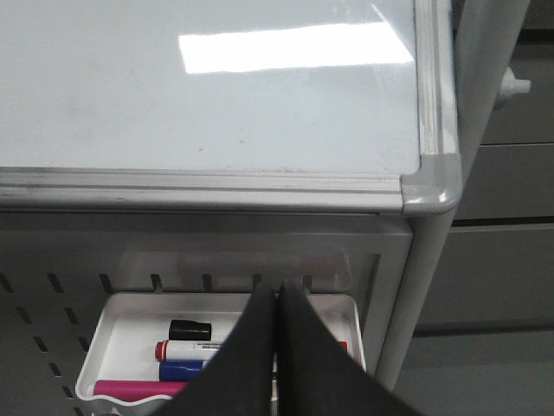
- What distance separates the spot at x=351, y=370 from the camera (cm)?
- The camera sees the spot at x=351, y=370 at a depth of 7.4 centimeters.
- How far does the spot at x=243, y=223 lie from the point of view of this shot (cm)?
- In camera coordinates, the spot at x=243, y=223 has a depth of 27.7 centimeters.
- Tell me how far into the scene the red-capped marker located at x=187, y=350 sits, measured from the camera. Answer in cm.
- The red-capped marker located at x=187, y=350 is at a depth of 31.8 centimeters.
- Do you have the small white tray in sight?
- Yep
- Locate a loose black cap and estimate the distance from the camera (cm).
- x=190, y=328, 33.6 centimeters
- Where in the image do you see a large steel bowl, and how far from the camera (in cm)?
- This photo doesn't show any large steel bowl.
